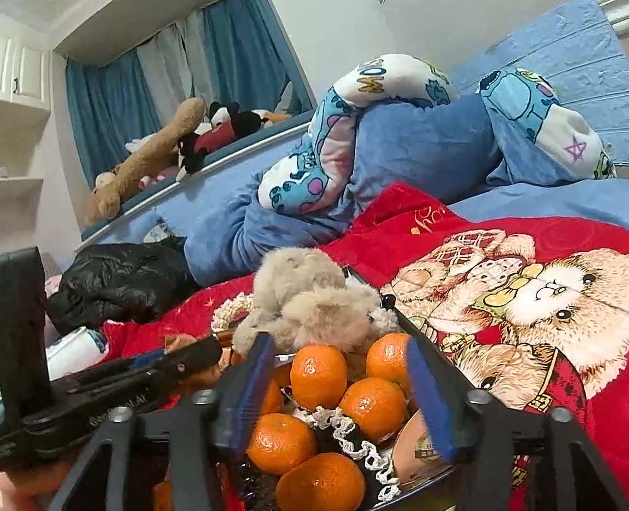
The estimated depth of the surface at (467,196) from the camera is 61.6 cm.
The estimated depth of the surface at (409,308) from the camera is 28.6 cm.
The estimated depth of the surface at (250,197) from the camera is 88.4 cm.
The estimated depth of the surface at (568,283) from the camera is 17.0 cm.
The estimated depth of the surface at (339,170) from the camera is 70.9 cm.
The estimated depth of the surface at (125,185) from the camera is 130.1 cm.
